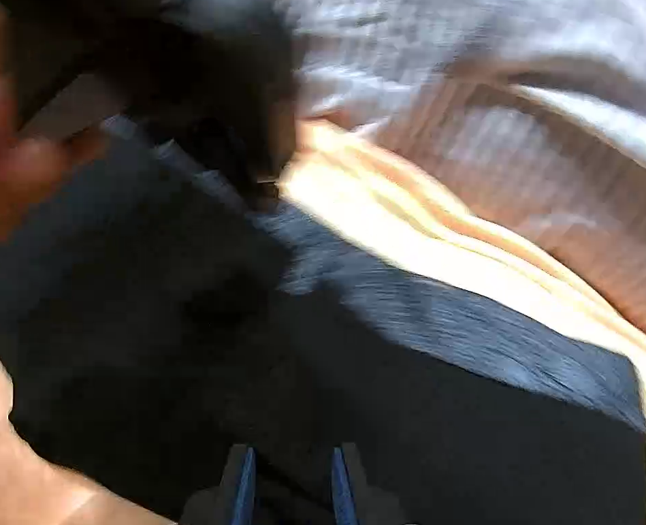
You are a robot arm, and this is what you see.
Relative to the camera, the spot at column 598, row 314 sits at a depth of 0.280 meters.
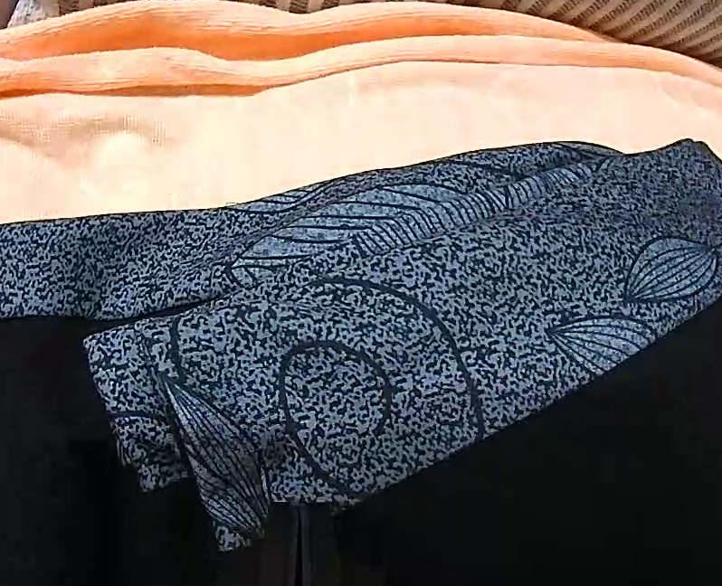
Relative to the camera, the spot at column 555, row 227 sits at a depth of 0.139 meters.
